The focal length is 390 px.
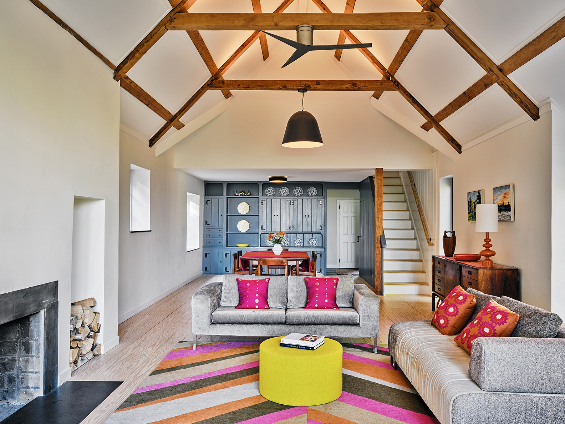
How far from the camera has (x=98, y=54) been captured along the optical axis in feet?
12.5

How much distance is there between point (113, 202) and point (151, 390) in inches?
79.1

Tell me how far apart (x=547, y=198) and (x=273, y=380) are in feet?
10.9

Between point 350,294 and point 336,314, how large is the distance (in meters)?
0.43

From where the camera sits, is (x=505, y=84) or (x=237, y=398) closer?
(x=237, y=398)

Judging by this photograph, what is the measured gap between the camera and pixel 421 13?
13.1ft

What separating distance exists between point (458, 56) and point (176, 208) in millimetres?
5558

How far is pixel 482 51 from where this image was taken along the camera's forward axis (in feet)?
13.2

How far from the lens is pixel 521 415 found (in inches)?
83.6

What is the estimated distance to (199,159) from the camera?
24.6ft

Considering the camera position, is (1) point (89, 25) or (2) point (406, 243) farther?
(2) point (406, 243)

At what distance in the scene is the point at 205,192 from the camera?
1004cm

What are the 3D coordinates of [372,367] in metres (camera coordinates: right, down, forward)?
(0.83, 1.44, 3.57)

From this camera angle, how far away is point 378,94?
7.06 meters

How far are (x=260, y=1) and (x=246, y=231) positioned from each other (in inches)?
232

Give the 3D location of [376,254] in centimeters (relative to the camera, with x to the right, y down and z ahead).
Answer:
(182, 82, 746)

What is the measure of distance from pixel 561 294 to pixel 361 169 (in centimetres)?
425

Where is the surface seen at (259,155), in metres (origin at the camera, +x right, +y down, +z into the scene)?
(-0.44, -1.10, 7.45)

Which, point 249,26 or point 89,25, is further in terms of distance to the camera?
point 249,26

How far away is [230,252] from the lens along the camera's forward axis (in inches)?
390

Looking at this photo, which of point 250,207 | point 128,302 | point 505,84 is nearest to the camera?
point 505,84

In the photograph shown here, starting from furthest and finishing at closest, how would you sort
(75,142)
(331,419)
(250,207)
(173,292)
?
(250,207), (173,292), (75,142), (331,419)

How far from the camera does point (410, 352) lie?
3.00 metres
